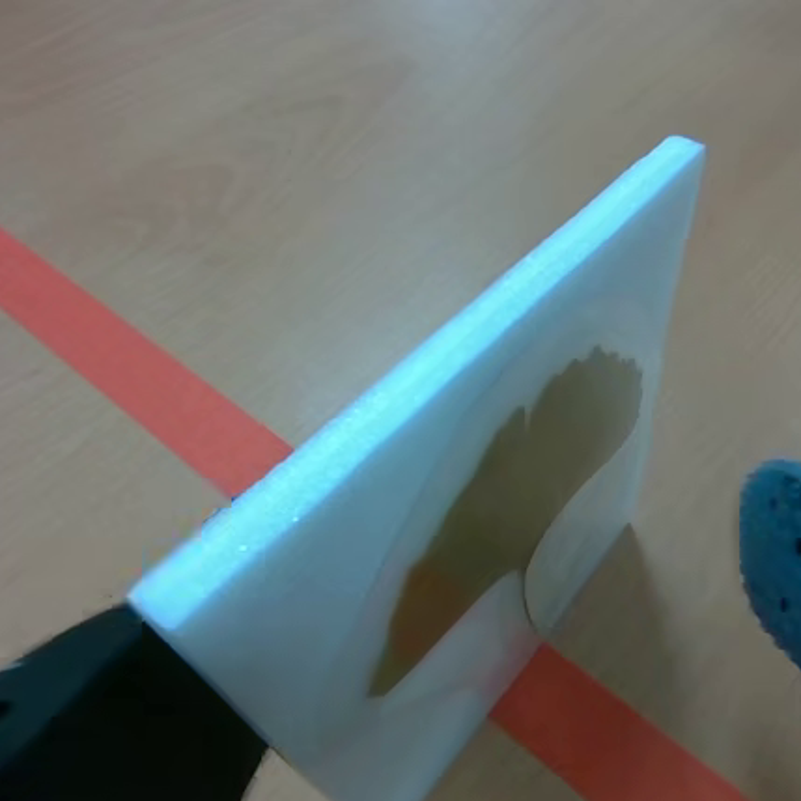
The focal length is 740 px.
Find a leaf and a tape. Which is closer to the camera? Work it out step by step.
Leaf: pixel (529, 469), depth ≈ 10.8 cm
Tape: pixel (92, 337), depth ≈ 21.4 cm
Compare the depths: 10.8 < 21.4
Closer to the camera: leaf
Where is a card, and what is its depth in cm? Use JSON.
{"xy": [519, 357], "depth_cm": 8.7}
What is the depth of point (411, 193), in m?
0.245
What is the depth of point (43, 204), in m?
0.246
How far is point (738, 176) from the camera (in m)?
0.248
